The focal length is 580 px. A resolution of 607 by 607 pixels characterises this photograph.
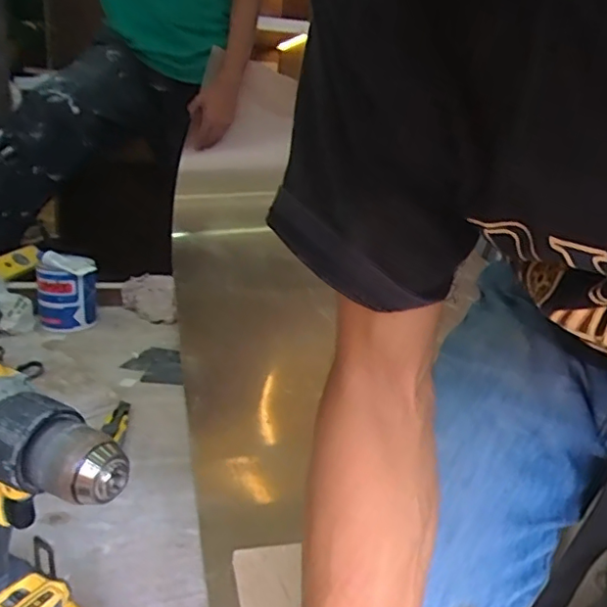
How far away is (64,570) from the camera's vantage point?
0.54m

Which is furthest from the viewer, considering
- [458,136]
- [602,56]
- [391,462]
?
[391,462]

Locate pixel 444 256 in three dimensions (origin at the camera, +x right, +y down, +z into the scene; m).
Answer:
(0.067, -0.022, 0.276)

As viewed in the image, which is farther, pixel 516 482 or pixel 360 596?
pixel 516 482

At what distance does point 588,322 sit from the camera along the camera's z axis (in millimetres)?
270

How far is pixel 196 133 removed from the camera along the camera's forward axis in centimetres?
160.5

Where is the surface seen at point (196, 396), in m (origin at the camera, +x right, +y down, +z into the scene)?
(-0.162, 0.141, 0.874)

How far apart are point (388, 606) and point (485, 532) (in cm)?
13.7

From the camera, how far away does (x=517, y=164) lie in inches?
8.67

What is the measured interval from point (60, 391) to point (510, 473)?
0.65 meters

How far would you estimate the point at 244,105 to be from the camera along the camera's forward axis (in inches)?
63.67

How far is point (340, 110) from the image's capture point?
26.3cm

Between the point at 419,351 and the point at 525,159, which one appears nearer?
the point at 525,159

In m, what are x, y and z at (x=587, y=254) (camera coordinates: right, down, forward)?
(0.107, -0.019, 0.217)

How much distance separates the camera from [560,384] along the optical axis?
421mm

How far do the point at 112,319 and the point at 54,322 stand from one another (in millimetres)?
133

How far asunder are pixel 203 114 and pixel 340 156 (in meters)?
1.43

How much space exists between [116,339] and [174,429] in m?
0.38

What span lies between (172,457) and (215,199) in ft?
3.11

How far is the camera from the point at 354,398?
1.085ft

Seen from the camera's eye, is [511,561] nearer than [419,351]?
No

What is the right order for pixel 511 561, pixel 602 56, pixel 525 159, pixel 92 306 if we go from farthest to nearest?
pixel 92 306, pixel 511 561, pixel 525 159, pixel 602 56

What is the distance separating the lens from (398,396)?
0.33 metres
